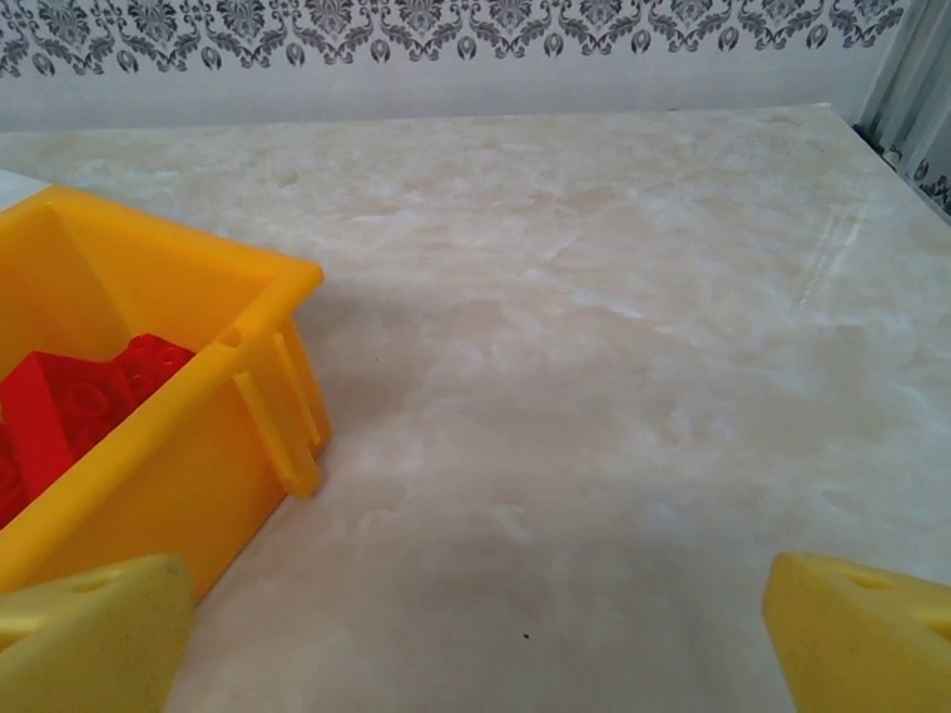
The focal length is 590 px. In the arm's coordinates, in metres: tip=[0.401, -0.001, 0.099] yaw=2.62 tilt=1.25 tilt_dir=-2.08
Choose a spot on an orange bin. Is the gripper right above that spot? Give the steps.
Orange bin: pixel (164, 461)
Going straight down, the gripper lands: below the image
Error right in the image ≈ -0.076 m
Error up in the image ≈ 0.043 m
Image right, in the arm's axes = (cos(yaw), sin(yaw)) = (cos(2.62), sin(2.62)) = (-0.867, 0.498)
Image up, in the arm's axes = (-sin(yaw), cos(yaw)) = (-0.498, -0.867)
Move = error right * image right + error up * image up = -0.076 * (-0.867, 0.498) + 0.043 * (-0.498, -0.867) = (0.044, -0.075) m
Goal = tip + move = (0.401, -0.001) + (0.044, -0.075) = (0.445, -0.076) m
Distance to move = sqrt(0.044^2 + (-0.075)^2) = 0.087 m
Lined up (within 0.02 m)? 0.087 >= 0.02, so no
